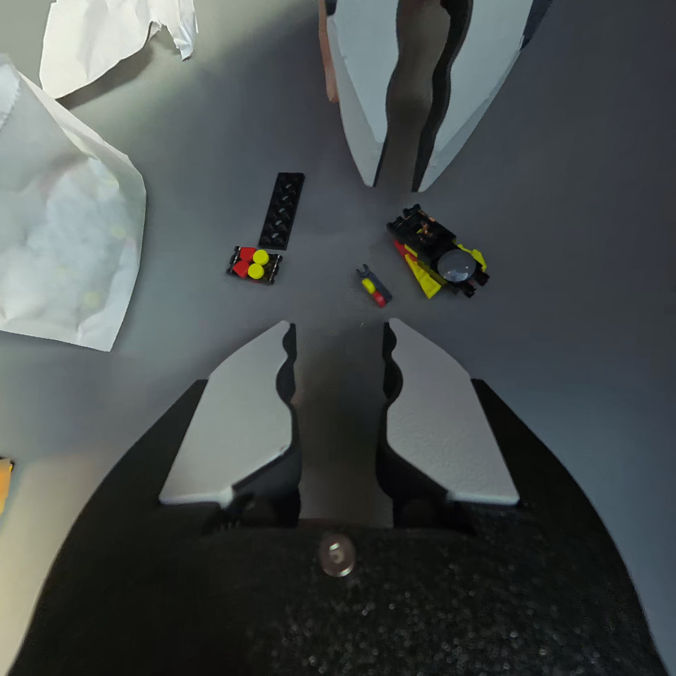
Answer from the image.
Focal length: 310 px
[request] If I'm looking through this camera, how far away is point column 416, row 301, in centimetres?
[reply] 15.1 cm
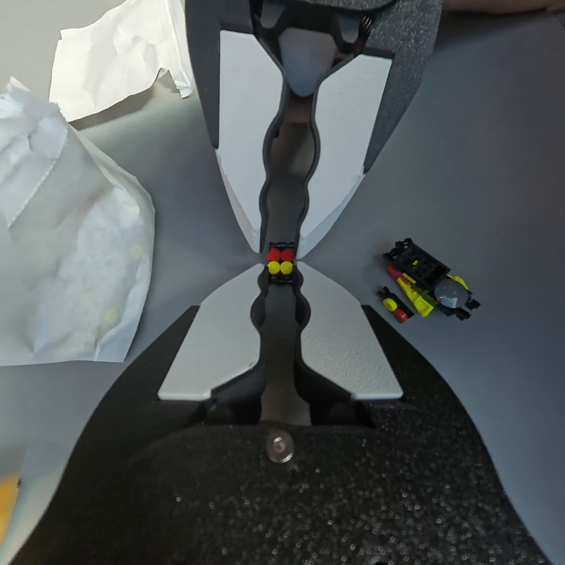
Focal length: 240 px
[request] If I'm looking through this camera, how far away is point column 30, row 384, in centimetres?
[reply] 14.7 cm
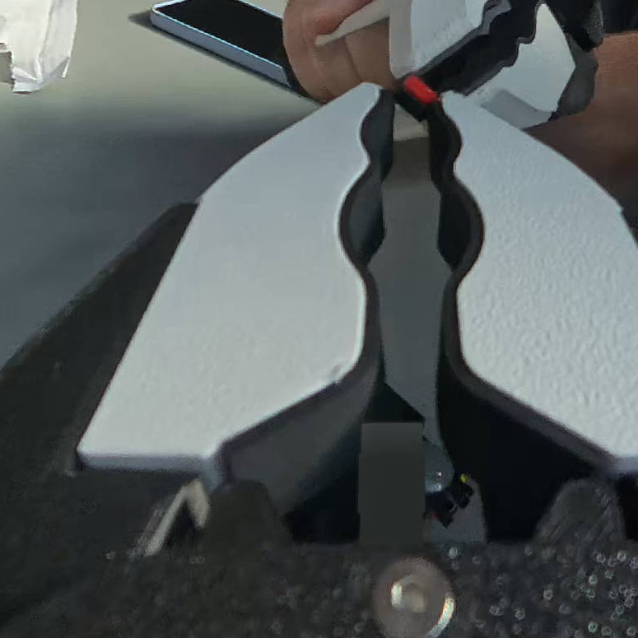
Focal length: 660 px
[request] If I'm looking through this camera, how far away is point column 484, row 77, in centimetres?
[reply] 14.6 cm
